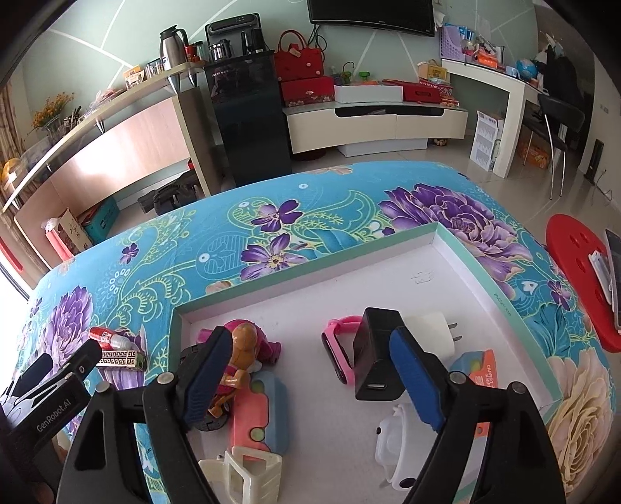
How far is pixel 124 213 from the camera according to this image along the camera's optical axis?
1294mm

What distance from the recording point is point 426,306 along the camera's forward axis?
199 millimetres

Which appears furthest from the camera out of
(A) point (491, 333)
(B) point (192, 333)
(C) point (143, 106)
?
(C) point (143, 106)

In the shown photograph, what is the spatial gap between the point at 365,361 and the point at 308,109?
1.283 m

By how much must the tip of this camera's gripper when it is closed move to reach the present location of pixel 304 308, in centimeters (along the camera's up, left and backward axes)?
(-0.2, 0.6, -8.8)

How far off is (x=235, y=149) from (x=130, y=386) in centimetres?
116.0

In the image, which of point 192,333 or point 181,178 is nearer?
point 192,333

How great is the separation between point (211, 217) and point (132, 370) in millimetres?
235

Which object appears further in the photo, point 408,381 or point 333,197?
point 333,197

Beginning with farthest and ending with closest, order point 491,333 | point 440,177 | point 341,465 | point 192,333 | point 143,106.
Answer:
point 143,106, point 440,177, point 192,333, point 491,333, point 341,465

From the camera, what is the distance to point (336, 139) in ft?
3.872

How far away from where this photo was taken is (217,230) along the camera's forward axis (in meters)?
0.303

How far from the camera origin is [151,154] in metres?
1.046

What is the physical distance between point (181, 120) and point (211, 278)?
0.771 m

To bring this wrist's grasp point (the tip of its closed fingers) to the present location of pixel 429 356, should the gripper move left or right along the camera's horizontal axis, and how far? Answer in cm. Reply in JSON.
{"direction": "right", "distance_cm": 4.7}

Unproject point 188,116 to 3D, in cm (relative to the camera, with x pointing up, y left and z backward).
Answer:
(59.8, 48.1, -71.8)

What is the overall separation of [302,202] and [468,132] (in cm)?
202.6

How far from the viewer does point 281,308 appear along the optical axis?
0.719 ft

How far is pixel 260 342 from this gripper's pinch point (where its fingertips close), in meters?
0.052

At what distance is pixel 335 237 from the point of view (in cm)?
27.4

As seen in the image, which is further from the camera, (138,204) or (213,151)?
(138,204)

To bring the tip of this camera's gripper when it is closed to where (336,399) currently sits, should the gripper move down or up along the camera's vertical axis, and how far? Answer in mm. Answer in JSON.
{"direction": "down", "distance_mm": 65}

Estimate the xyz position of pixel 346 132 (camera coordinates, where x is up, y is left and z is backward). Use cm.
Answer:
(74.3, -20.3, -115.9)

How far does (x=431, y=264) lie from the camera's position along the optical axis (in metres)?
0.230

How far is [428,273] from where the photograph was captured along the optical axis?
8.77 inches

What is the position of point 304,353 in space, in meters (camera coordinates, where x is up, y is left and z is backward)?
(-0.072, 0.004, -0.188)

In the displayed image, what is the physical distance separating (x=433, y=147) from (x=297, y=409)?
6.090 ft
